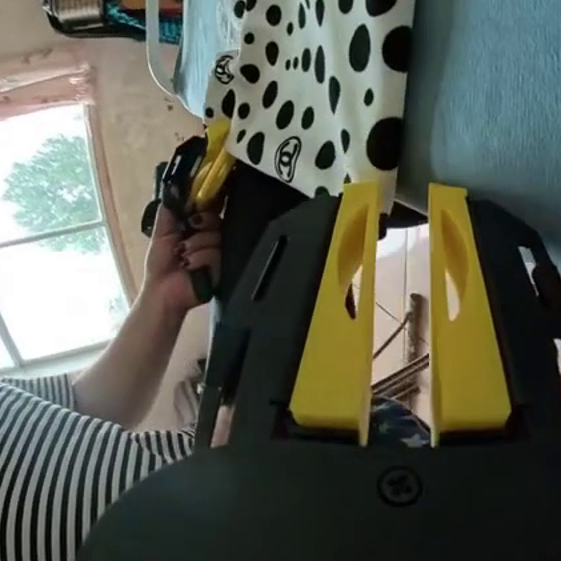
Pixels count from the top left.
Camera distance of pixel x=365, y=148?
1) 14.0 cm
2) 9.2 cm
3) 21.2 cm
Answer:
3)
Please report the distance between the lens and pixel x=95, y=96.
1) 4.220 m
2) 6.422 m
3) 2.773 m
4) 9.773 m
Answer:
3)
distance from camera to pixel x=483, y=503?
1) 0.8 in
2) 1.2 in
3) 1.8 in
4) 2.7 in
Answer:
3)
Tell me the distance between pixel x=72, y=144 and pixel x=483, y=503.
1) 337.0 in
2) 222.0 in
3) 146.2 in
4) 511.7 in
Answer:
3)
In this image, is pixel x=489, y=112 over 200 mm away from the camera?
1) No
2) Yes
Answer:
1)
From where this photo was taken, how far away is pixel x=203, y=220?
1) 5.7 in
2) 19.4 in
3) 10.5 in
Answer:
2)
